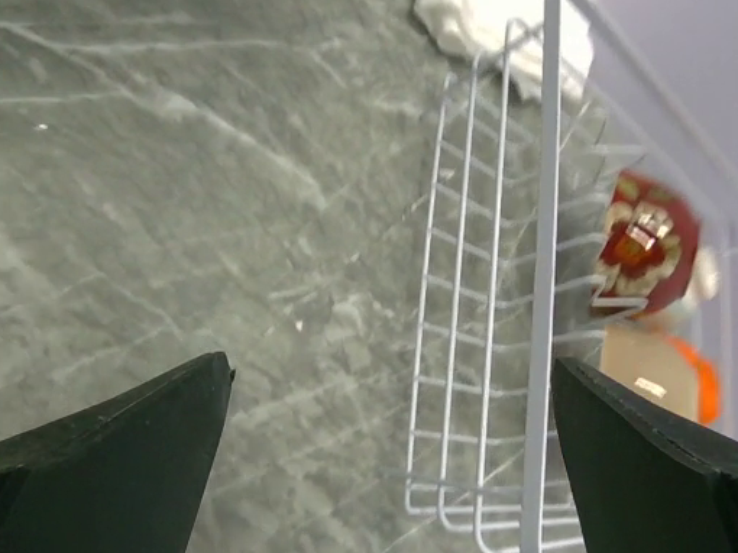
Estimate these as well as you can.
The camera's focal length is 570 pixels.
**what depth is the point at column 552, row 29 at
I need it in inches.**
11.5 inches.

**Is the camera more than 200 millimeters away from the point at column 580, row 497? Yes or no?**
No.

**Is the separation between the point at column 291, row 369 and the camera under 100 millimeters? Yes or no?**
No.

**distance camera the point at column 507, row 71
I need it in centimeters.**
40.3 centimeters.

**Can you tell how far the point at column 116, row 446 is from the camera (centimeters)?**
9.7 centimeters.

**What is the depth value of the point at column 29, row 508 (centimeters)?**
7.6 centimeters.

